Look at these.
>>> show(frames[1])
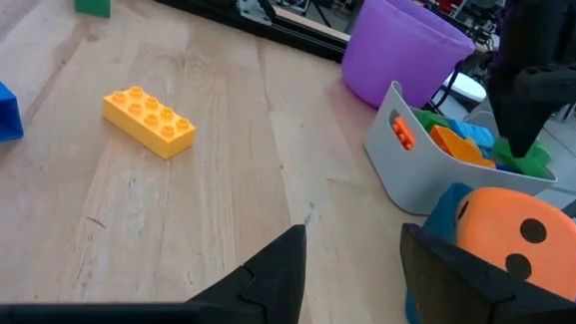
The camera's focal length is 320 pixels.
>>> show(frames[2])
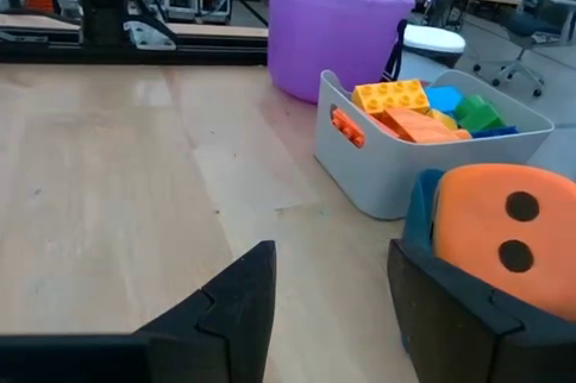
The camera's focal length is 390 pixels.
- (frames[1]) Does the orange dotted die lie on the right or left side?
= right
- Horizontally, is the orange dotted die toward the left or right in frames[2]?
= right
